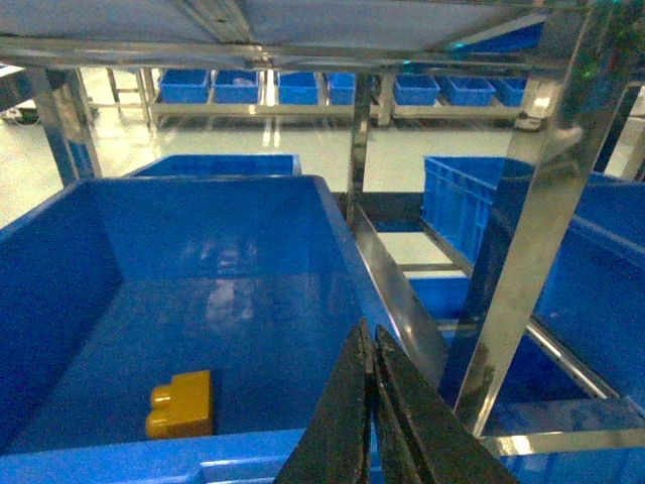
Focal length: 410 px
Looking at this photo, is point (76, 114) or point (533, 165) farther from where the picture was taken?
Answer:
Point (76, 114)
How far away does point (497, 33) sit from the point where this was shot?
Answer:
Around 12.3 inches
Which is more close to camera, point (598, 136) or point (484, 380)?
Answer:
Point (598, 136)
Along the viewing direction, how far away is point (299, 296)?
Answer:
Around 24.3 inches
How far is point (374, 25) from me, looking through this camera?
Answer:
Around 11.9 inches
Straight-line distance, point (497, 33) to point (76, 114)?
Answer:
Around 35.2 inches
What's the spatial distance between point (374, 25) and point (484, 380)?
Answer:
Around 11.9 inches
